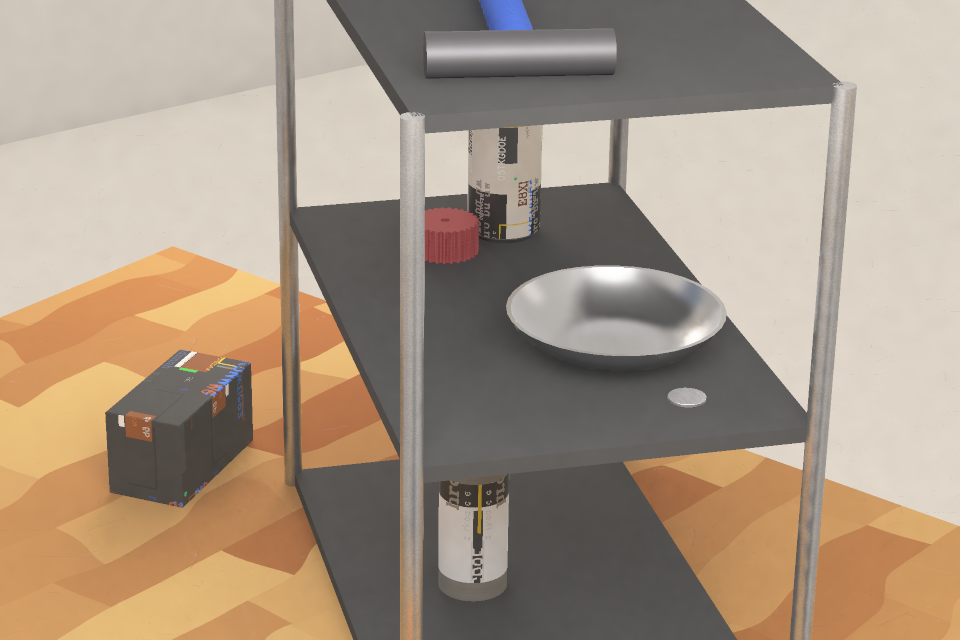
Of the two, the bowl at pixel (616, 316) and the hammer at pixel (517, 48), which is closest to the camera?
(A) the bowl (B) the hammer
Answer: B
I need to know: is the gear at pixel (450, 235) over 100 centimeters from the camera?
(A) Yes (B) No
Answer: A
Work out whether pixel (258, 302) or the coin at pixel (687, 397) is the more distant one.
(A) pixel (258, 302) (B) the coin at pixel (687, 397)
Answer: A
